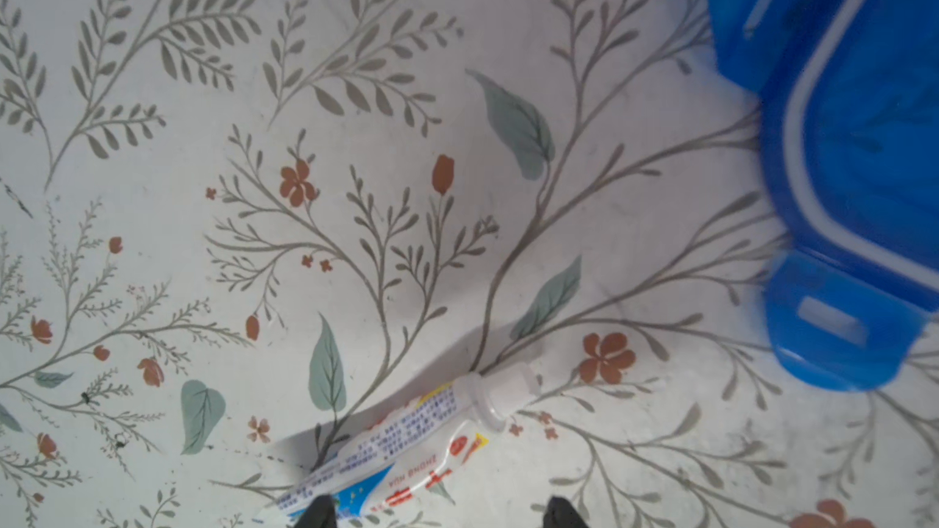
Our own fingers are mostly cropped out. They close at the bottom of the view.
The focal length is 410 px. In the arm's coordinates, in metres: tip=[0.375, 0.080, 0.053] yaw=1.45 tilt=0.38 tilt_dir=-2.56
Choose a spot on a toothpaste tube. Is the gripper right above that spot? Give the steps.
Toothpaste tube: at (398, 444)
Where the gripper would land: (463, 462)
Gap right in the image ≈ -0.022 m
Gap up in the image ≈ -0.001 m
Image right, in the arm's axes = (cos(yaw), sin(yaw)) = (cos(1.45), sin(1.45)) = (0.121, 0.993)
Image up, in the arm's axes = (-sin(yaw), cos(yaw)) = (-0.993, 0.121)
Move = gap right · image right + gap up · image up = -0.022 · (0.121, 0.993) + (-0.001) · (-0.993, 0.121) = (-0.002, -0.022) m
New position = tip + move = (0.375, 0.080) + (-0.002, -0.022) = (0.373, 0.058) m
Distance to move = √((-0.002)² + (-0.022)²) = 0.022 m
Lined up (within 0.02 m)? 0.022 ≥ 0.02, so no
